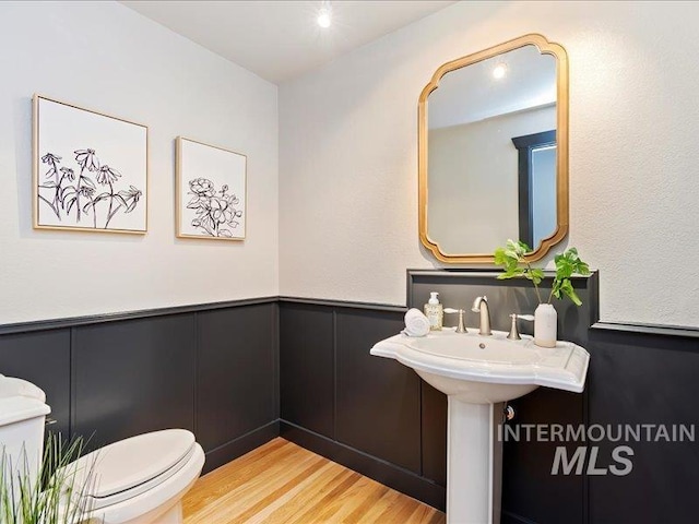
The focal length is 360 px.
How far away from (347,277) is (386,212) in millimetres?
455

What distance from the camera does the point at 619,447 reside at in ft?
4.46

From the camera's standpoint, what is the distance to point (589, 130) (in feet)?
4.59

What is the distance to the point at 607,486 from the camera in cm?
138

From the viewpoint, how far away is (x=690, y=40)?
4.02 feet

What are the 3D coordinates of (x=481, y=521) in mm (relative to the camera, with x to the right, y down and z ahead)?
(489, 963, 1339)

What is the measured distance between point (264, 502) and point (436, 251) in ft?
4.97

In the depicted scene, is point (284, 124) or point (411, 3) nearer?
point (411, 3)

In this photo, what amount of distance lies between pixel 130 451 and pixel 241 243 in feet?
3.99

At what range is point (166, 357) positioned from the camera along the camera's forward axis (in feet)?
6.20

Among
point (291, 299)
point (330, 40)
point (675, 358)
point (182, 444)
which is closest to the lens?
point (675, 358)

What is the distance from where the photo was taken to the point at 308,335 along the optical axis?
7.62 ft

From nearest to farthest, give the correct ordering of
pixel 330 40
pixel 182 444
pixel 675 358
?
pixel 675 358
pixel 182 444
pixel 330 40

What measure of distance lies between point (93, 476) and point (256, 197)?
1.63m

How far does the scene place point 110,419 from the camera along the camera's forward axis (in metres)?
1.67

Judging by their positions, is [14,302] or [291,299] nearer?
[14,302]

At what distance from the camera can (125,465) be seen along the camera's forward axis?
140 centimetres

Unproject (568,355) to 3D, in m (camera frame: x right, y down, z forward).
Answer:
(0.77, 0.33, 1.27)

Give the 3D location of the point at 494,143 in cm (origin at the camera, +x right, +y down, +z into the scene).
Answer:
(65, -53, 162)

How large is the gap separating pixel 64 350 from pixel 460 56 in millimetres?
2206

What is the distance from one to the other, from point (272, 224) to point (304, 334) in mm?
779

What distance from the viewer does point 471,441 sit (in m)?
1.34

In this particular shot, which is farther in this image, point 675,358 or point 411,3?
point 411,3
